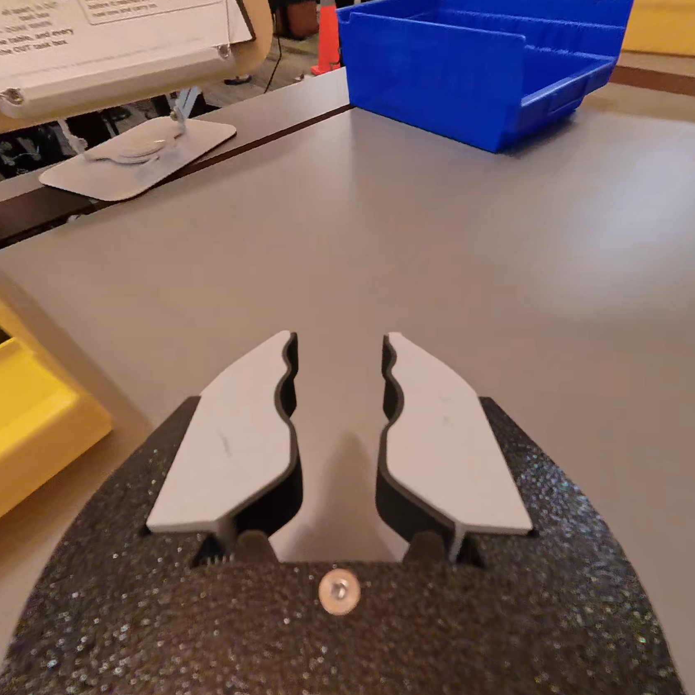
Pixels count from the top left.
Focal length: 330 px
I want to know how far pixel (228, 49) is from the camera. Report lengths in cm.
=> The camera is 35.2 centimeters from pixel (228, 49).
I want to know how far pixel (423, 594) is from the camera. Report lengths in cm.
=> The camera is 4.7 centimeters from pixel (423, 594).
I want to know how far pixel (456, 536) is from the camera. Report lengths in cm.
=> The camera is 6.1 centimeters from pixel (456, 536).
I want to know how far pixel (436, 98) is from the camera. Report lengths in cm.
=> The camera is 42.2 centimeters from pixel (436, 98).
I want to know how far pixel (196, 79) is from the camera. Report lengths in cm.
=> The camera is 35.7 centimeters from pixel (196, 79).
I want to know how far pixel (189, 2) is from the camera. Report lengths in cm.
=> The camera is 33.4 centimeters from pixel (189, 2).
